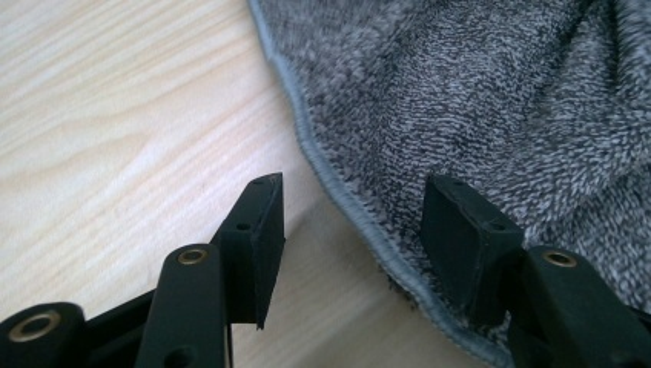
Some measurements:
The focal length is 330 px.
Seen from the camera, which is farther off, pixel x=607, y=68 or pixel x=3, y=172?

pixel x=3, y=172

camera to pixel x=433, y=335 distance pls

9.7 centimeters

Compute the depth of pixel x=406, y=174 in camera coordinates.

10.0 centimeters

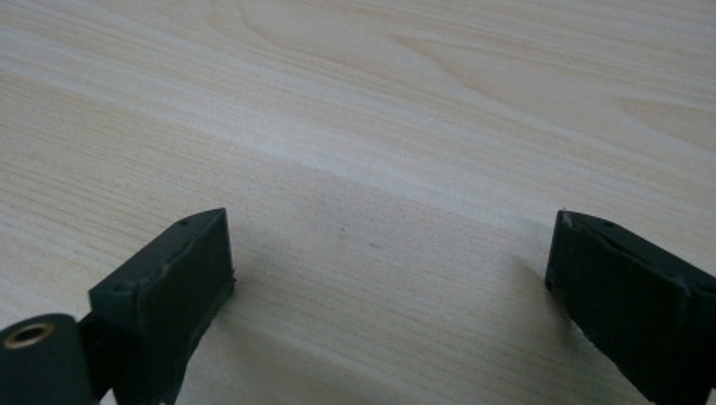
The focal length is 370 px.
Seen from the camera, which is farther off, pixel x=61, y=183 or pixel x=345, y=343?

pixel x=61, y=183

camera to pixel x=554, y=24 distance pls

15.4 centimeters

Compute the depth of pixel x=269, y=351 in camera coordinates.

9.2 centimeters

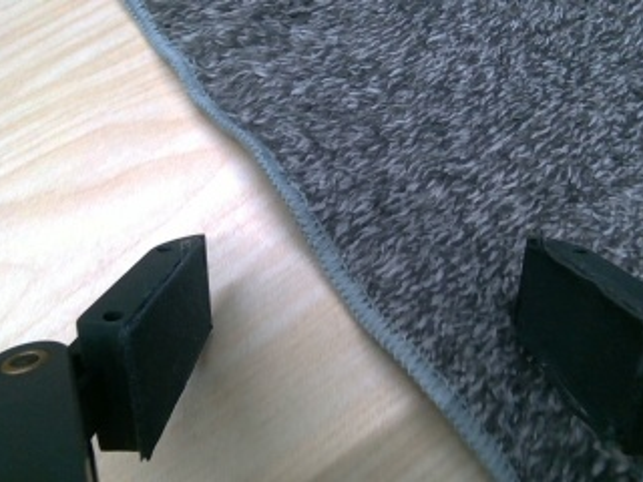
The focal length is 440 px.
Seen from the camera, which is farther off, pixel x=201, y=213 or pixel x=463, y=394?

pixel x=201, y=213

camera to pixel x=314, y=117 distance pls

12.6 centimeters

Compute the depth of pixel x=493, y=456 in camera coordinates.

8.0 centimeters

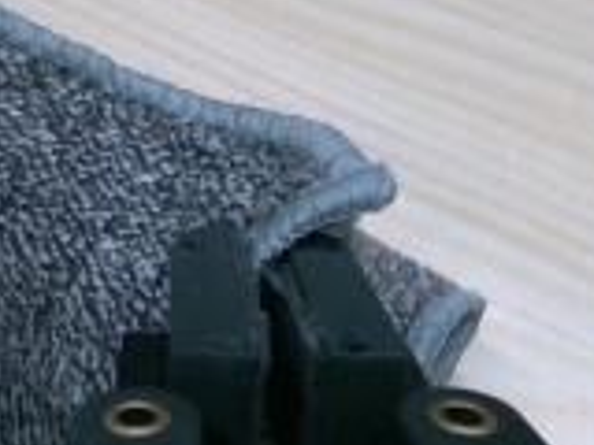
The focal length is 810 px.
camera to pixel x=243, y=46 distance pls

23.5 centimeters

Compute the depth of pixel x=165, y=27 in camera coordinates.

23.7 centimeters

